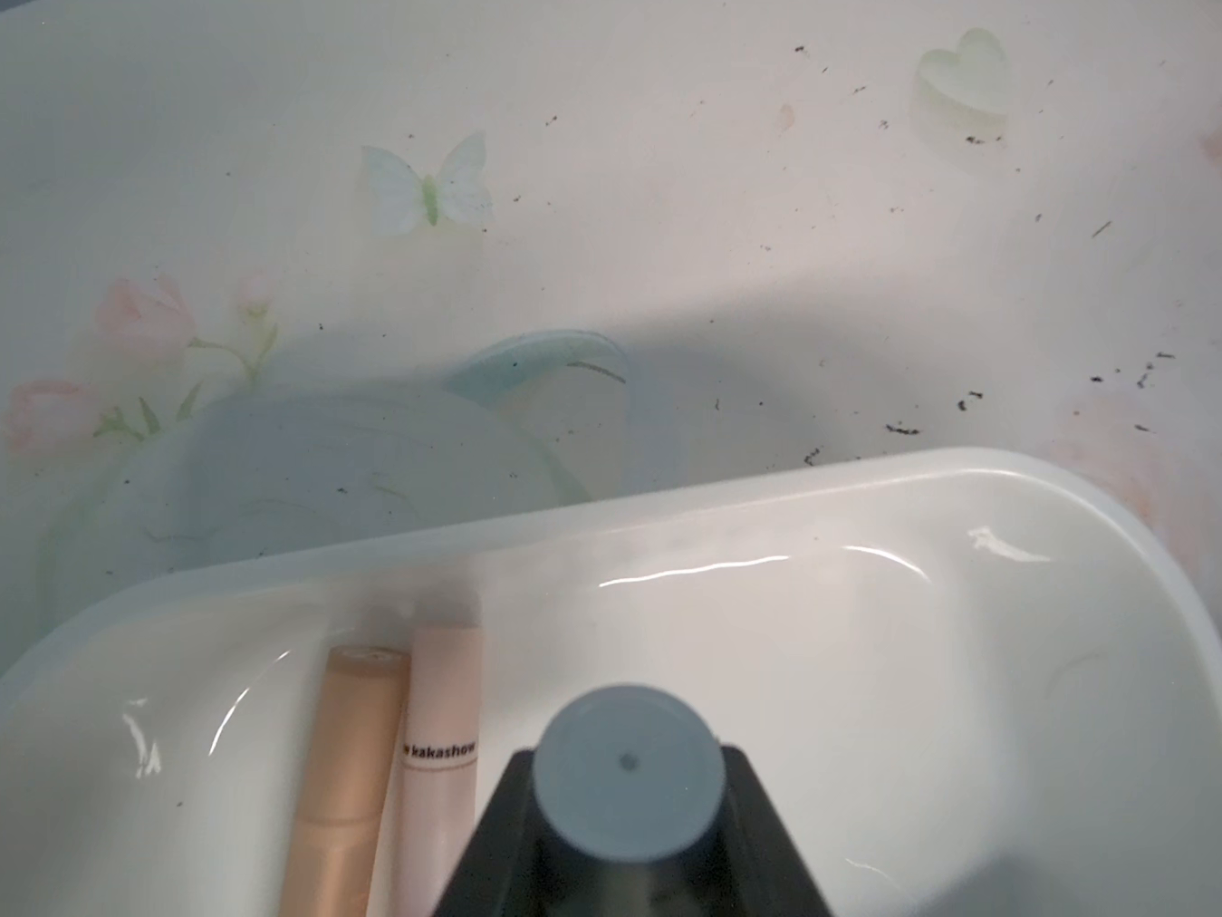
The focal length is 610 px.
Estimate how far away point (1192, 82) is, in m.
0.227
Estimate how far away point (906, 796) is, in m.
0.172
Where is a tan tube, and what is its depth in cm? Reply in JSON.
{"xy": [327, 881], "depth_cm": 14.6}
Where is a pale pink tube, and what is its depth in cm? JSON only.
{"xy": [441, 726], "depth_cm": 15.5}
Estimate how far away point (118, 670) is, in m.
0.126
